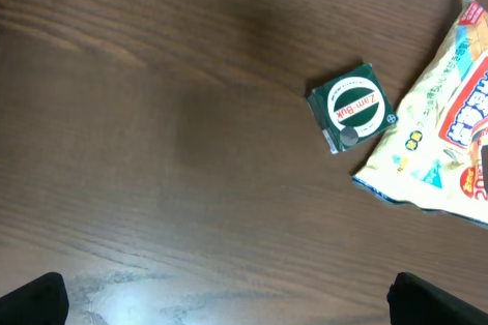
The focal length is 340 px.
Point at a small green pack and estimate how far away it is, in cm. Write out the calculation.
Position in the image: (350, 105)
Edges: (319, 125), (384, 92)
Size in pixels = sqrt((384 - 319)^2 + (125 - 92)^2) = 73 px
Physical size ≈ 6.8 cm
Distance from the camera = focal length * physical size / size in pixels = 340 * 6.8 / 73 = 31.7 cm
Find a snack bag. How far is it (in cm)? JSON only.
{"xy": [482, 93], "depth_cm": 28.3}
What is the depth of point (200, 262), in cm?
30.6
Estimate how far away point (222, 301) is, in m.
0.306
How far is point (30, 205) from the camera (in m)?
0.293
